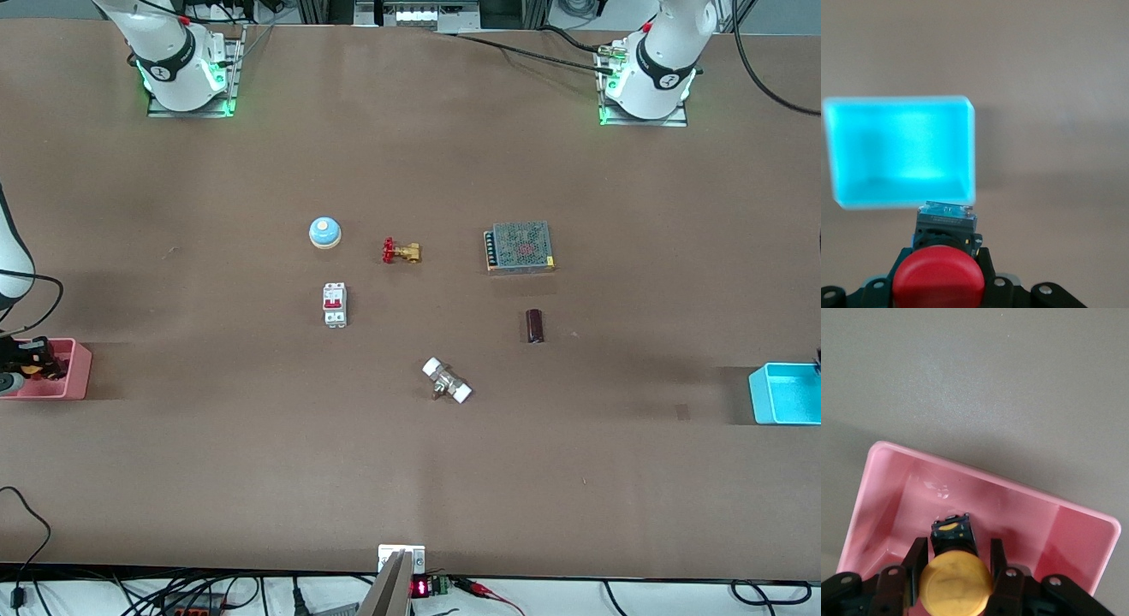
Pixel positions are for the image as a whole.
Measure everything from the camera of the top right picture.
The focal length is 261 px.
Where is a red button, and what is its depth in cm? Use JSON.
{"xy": [938, 282], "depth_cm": 10.8}
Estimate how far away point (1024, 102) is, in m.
0.328
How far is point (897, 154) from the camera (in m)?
0.333
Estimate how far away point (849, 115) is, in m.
0.299
